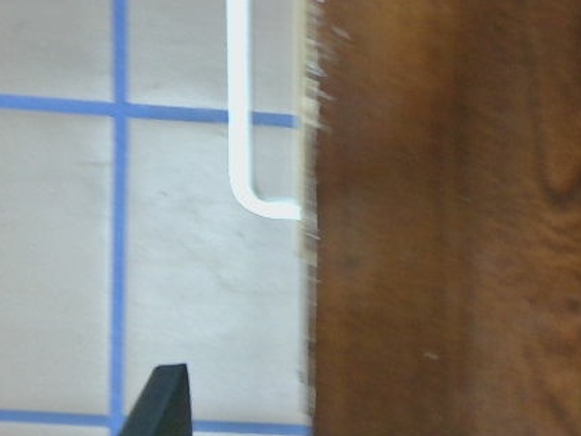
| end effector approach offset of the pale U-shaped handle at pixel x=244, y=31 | 30.9 cm |
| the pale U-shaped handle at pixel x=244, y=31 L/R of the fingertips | left |
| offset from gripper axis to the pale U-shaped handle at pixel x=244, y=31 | left by 7.7 cm / up by 10.2 cm |
